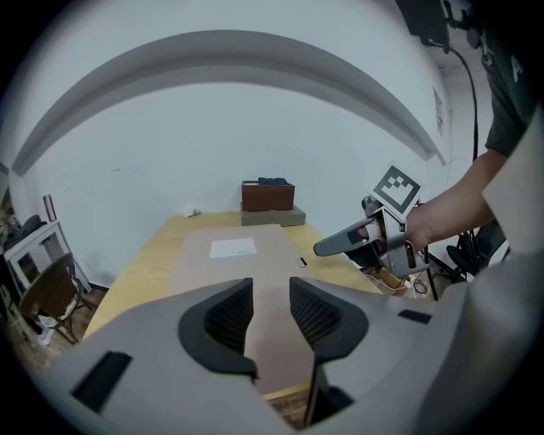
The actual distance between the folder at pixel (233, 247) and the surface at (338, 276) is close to 25.0 cm.
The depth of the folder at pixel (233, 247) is 26.4 cm.
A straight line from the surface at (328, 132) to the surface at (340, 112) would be 15.1 cm long.
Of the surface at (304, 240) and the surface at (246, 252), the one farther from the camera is the surface at (304, 240).
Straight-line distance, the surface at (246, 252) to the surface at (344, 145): 74.3 cm.
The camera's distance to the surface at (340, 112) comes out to 53.0 cm.
